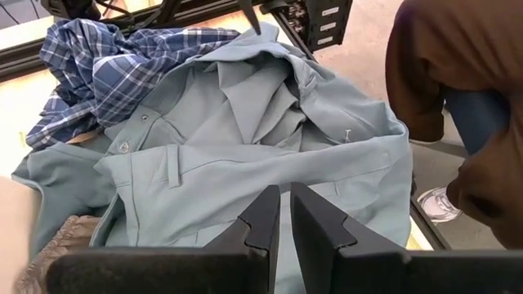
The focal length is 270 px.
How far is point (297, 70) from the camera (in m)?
0.305
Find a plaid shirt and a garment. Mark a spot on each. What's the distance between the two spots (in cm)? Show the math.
Plaid shirt: pixel (108, 69), depth ~ 29.4 cm
Garment: pixel (249, 122), depth ~ 30.6 cm
Offset in the image plane ~ 16.8 cm
Depth offset = 30.6 - 29.4 = 1.2 cm
Straight-line distance = sqrt(offset in the image plane**2 + depth offset**2) = sqrt(16.8**2 + 1.2**2) = 16.8 cm
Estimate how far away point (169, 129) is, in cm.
32.1
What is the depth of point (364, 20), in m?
1.615
